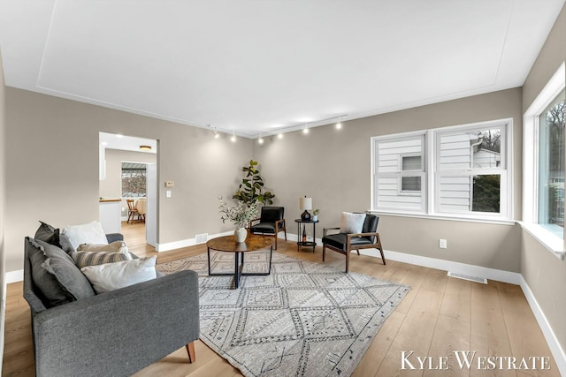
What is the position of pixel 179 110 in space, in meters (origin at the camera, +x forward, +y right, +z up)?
(4.15, -1.76, 1.32)

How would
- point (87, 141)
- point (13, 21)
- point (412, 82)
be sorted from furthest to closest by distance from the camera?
point (87, 141), point (412, 82), point (13, 21)

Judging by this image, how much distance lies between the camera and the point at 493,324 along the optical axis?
2225mm

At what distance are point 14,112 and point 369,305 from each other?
495 centimetres

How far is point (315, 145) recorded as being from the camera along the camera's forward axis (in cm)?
505

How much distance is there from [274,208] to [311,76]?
3060 millimetres

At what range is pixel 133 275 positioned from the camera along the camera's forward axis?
151cm

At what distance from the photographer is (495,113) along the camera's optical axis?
3.22 meters

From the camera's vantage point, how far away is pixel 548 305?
2031 mm

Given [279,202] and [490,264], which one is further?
[279,202]

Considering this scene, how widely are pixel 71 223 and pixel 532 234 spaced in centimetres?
571

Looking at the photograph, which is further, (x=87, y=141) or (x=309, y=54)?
(x=87, y=141)

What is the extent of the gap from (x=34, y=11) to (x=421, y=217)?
15.8ft

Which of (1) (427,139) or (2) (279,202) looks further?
(2) (279,202)

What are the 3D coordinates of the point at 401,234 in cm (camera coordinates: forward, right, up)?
(398, 194, -75)

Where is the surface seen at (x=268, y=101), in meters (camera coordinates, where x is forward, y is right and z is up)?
(3.67, -0.22, 1.32)

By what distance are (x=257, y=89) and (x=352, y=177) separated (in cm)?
234

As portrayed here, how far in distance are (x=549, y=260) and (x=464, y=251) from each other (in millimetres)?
1495

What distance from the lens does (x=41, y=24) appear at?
6.44 ft

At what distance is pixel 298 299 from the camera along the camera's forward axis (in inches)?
106

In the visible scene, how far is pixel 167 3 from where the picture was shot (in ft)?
5.66

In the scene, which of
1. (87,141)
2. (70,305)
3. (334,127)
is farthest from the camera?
(334,127)

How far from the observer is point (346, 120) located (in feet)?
15.0
